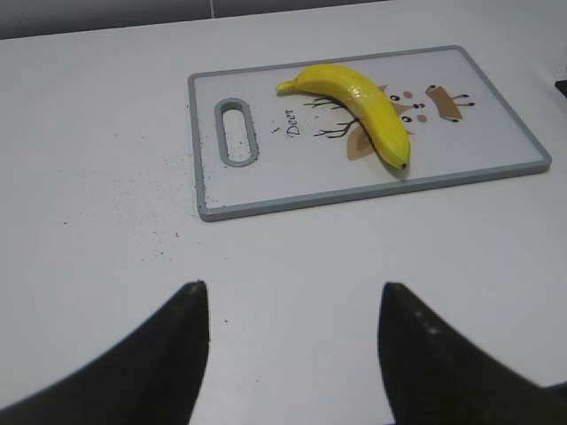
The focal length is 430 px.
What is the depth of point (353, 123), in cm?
48.3
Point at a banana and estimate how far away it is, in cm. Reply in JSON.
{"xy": [337, 81], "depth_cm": 48.6}
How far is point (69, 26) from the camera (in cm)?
66.9
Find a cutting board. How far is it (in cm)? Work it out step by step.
Location: (272, 152)
Edge pixels: (193, 149), (507, 104)
Span in the image = √((507 - 193)² + (149 - 104)²) = 317 px
Physical span ≈ 35.3 cm
Distance from the camera = focal length · physical span / span in the image = 430 · 35.3 / 317 = 47.9 cm
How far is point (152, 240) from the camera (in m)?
0.40
